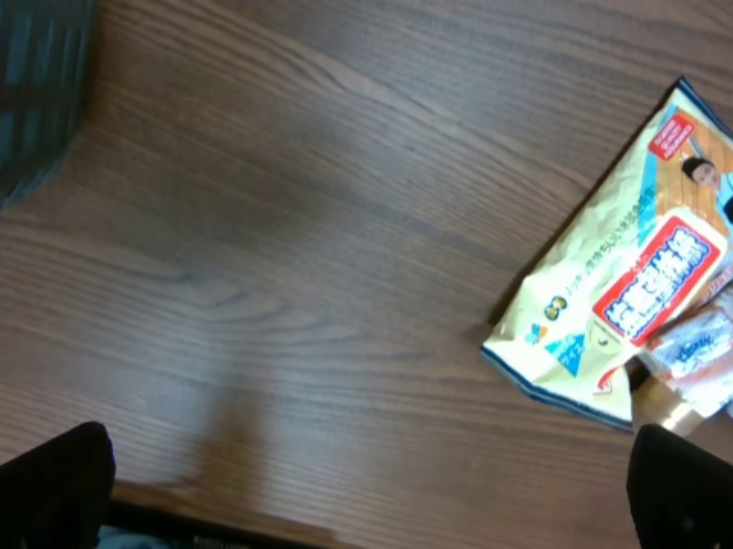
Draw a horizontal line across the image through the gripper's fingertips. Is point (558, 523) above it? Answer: No.
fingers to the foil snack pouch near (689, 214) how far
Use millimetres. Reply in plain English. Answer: Straight-line range from the fingertips to the foil snack pouch near (689, 214): 328 mm.
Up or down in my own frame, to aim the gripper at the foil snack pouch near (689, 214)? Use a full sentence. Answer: For pointing at the foil snack pouch near (689, 214), the required vertical shift in the end effector's frame is down.
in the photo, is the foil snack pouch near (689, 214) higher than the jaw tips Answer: Yes.
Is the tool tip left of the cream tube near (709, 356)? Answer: yes
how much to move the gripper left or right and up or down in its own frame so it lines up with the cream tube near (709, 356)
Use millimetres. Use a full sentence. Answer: To line the gripper up with the cream tube near (709, 356) in its own frame, it should move 229 mm right and 119 mm down.
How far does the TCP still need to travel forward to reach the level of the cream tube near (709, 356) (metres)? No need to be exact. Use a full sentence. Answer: The approach depth from the fingertips to the cream tube near (709, 356) is about 0.20 m.
